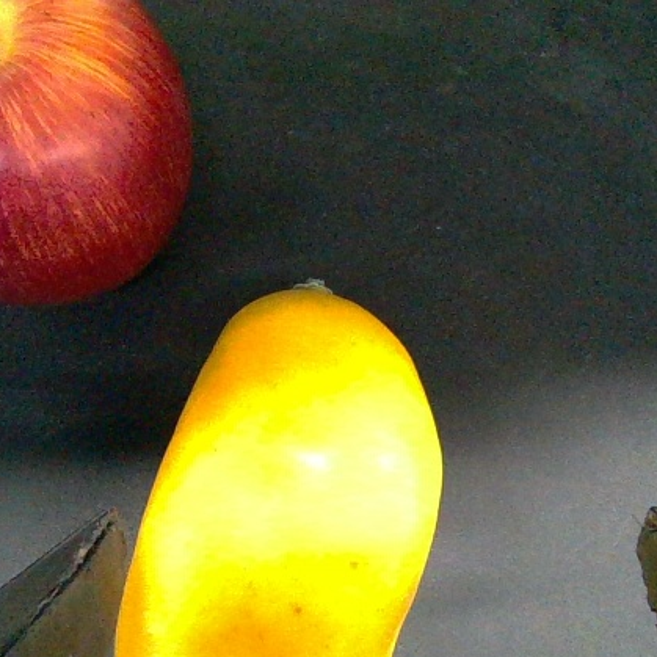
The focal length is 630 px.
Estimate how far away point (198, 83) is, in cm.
19.3
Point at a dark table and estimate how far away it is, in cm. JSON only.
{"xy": [601, 235], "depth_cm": 19.4}
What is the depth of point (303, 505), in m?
0.109
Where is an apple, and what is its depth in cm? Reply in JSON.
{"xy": [7, 141], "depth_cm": 11.2}
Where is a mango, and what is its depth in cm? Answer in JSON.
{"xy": [289, 535], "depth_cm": 10.8}
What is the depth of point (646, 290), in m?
0.191
